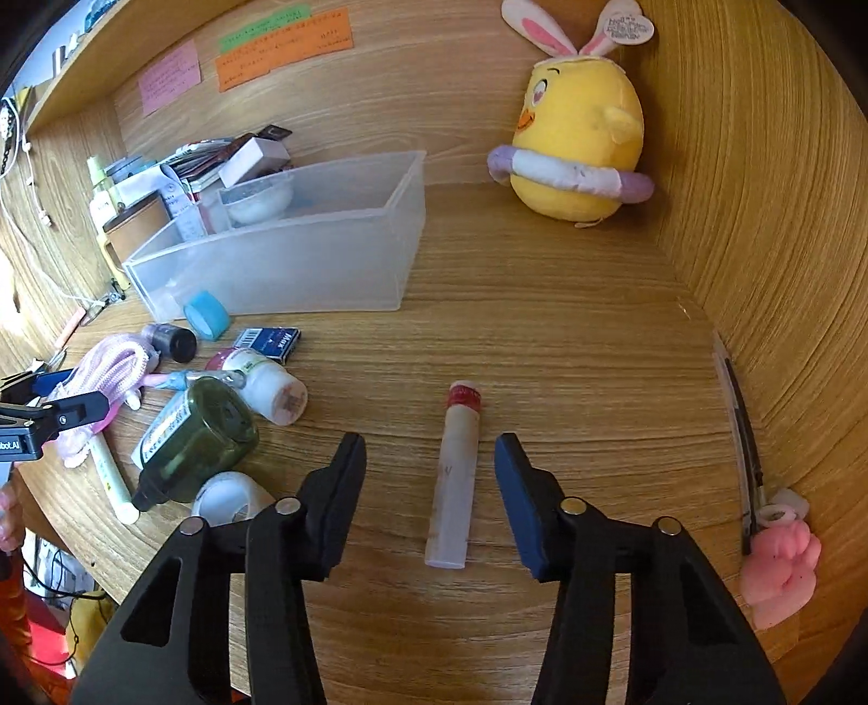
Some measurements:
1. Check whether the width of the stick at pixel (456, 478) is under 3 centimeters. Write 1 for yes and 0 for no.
1
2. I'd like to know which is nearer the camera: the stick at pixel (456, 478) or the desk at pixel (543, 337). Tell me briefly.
That's the stick.
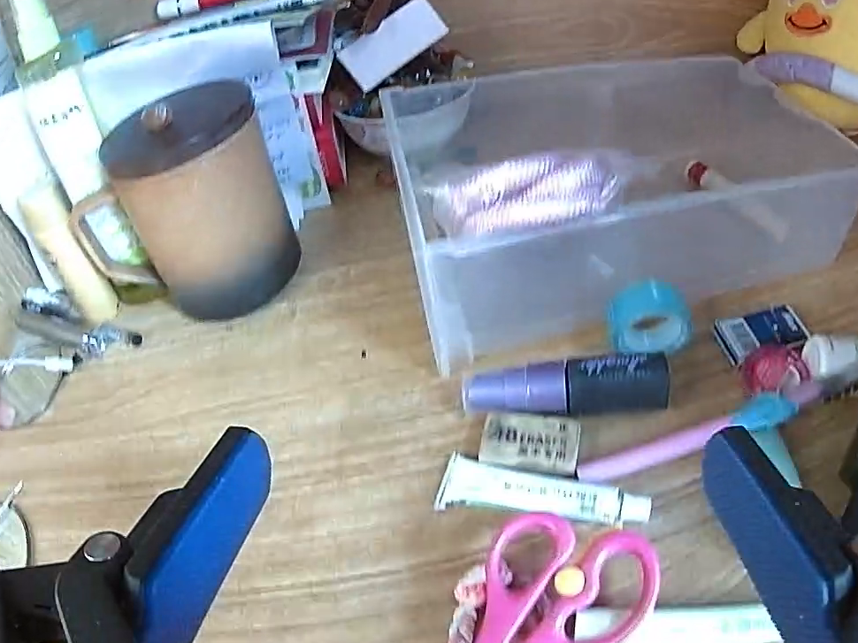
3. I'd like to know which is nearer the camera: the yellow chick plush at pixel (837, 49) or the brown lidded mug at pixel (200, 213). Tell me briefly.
That's the brown lidded mug.
